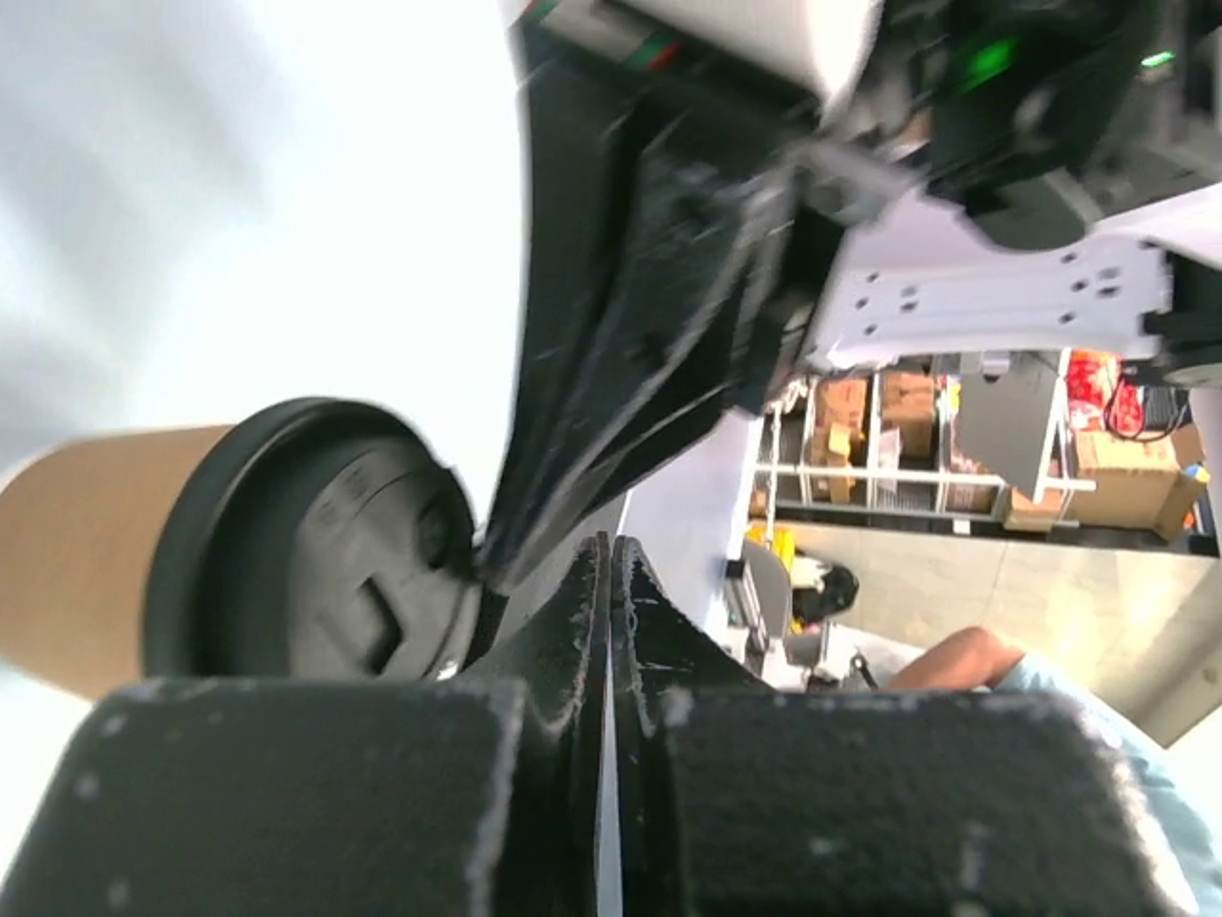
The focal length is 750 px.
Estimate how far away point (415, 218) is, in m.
0.330
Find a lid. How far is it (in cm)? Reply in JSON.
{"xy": [312, 558], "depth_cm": 14.7}
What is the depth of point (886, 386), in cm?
438.5
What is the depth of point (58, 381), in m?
0.193
